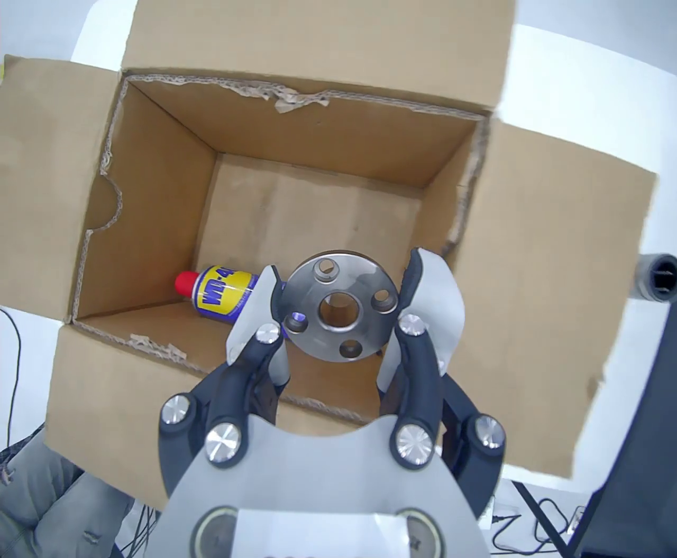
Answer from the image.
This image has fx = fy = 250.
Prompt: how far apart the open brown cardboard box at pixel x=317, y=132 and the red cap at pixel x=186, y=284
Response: 23.1 centimetres

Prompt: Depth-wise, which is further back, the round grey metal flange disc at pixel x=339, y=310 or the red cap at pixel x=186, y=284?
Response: The red cap

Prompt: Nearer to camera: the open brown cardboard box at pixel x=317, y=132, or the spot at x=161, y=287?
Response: The open brown cardboard box at pixel x=317, y=132

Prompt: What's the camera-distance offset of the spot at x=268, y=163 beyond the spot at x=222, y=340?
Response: 8.6 centimetres

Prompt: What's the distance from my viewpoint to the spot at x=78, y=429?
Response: 19.7 centimetres

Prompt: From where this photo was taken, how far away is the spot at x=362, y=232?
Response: 32.5 centimetres

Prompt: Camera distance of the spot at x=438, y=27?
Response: 16.0 centimetres

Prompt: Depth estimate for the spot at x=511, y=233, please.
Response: 16.3 centimetres

